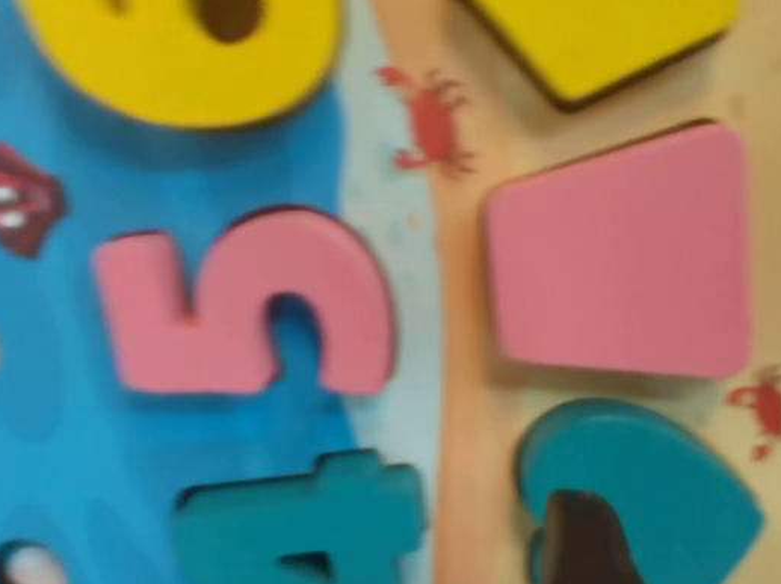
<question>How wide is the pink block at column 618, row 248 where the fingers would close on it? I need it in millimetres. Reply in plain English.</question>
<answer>Around 33mm, I'd say.</answer>
